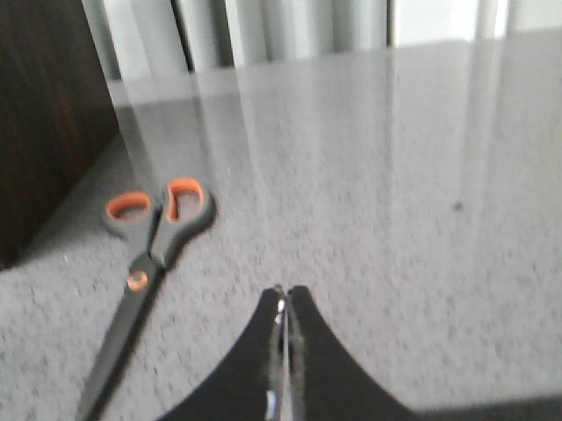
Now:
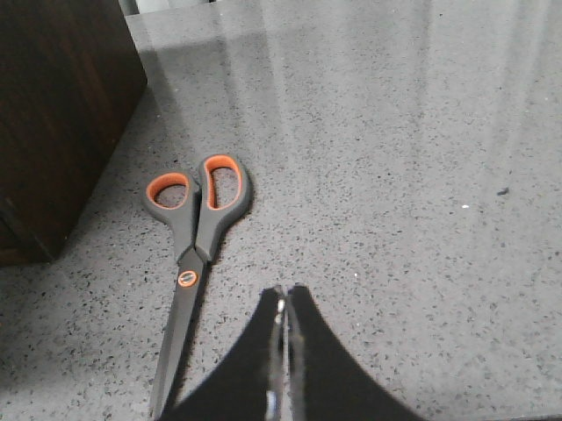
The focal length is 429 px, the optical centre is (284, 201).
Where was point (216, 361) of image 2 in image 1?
[160, 358]
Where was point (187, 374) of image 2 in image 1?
[126, 371]
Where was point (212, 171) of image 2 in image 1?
[175, 192]
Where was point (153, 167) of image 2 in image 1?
[116, 193]
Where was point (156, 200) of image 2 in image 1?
[115, 217]
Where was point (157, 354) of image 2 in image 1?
[95, 354]
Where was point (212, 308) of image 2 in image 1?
[161, 310]
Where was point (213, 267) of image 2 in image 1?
[167, 273]
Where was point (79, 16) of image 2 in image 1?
[57, 51]
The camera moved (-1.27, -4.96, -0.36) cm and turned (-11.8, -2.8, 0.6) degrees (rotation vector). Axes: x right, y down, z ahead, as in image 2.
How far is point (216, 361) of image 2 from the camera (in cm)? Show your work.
Same point in image 1: (160, 358)
Lens distortion: small
Corrected for the turn = (160, 358) rotated by (11.8, 2.8, -0.6) degrees = (189, 263)
Parallax in y = 263 - 361 = -98 px
Pixels from centre = 263 - 201 = 62 px
Depth = (focal length × move down - pixels from centre × move ahead) / parallax = (429 × (-4.96) - 62 × (-0.36)) / (-98) = (-2127.84 - (-22.32)) / (-98) = -2105.52 / (-98) = 21.5 cm
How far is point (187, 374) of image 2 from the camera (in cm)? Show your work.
Same point in image 1: (126, 371)
Lens distortion: small
Corrected for the turn = (126, 371) rotated by (11.8, 2.8, -0.6) degrees = (159, 275)
Parallax in y = 275 - 374 = -99 px
Pixels from centre = 275 - 201 = 74 px
Depth = (focal length × move down - pixels from centre × move ahead) / parallax = (429 × (-4.96) - 74 × (-0.36)) / (-99) = (-2127.84 - (-26.64)) / (-99) = -2101.2 / (-99) = 21.2 cm
